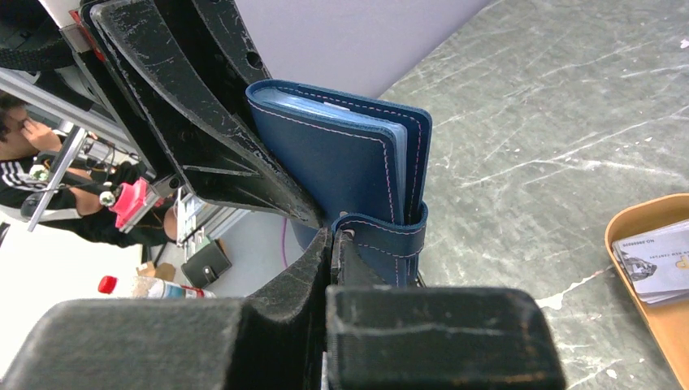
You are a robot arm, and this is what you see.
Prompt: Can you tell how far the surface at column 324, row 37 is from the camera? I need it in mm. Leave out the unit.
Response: 647

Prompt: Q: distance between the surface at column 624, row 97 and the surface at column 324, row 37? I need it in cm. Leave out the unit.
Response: 47.5

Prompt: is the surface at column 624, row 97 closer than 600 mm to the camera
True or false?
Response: true

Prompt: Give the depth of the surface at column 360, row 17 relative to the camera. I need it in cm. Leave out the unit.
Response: 64.0

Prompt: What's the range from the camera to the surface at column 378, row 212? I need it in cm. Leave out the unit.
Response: 14.3

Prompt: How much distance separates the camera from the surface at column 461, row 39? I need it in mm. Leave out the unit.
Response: 666

